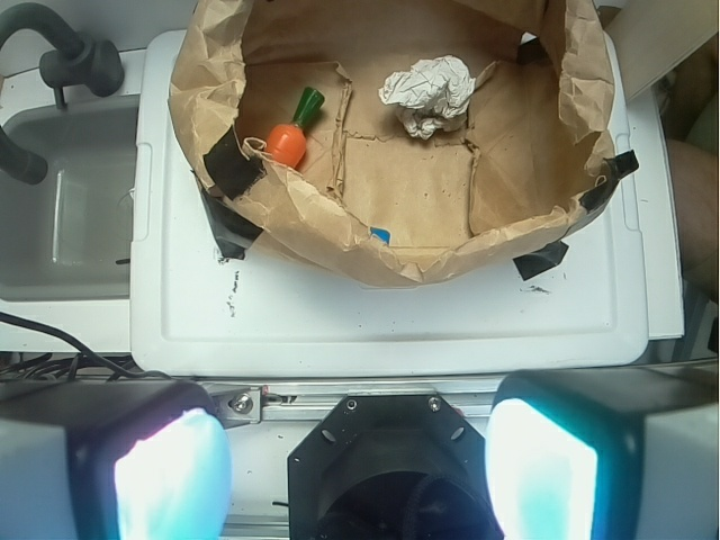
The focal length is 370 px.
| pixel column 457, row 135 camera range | 29.6 centimetres |
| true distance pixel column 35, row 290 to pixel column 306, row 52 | 31.5 centimetres |
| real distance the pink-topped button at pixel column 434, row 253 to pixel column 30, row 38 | not visible |
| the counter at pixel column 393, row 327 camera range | 28.8 centimetres |
